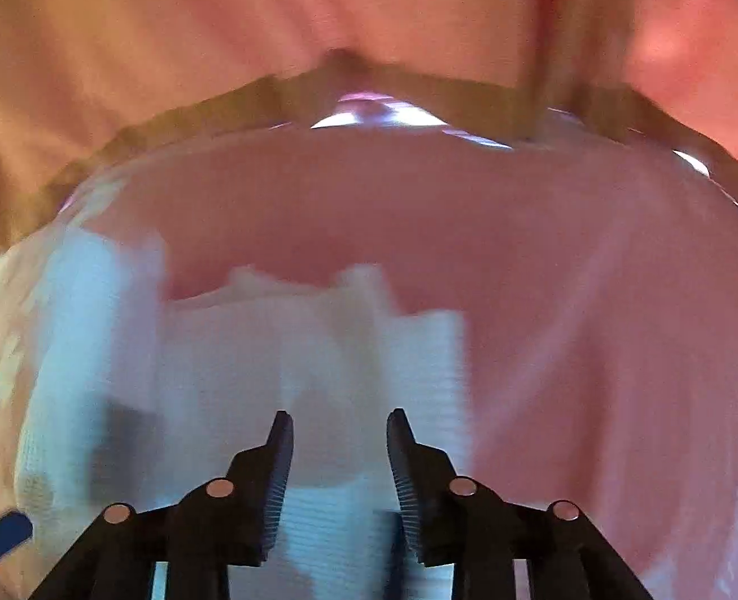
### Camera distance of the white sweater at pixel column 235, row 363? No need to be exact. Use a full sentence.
The distance between the lens and the white sweater at pixel column 235, row 363 is 21 cm.

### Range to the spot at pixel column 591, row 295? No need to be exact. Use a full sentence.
The depth at the spot at pixel column 591, row 295 is 21 cm.

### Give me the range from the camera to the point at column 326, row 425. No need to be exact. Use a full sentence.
The point at column 326, row 425 sits 18 cm from the camera.

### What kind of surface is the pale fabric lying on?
It is lying on a smooth, dull pinkish-red surface.

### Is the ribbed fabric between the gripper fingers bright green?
No, it's whitish or pale blue.

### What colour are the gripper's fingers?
Black

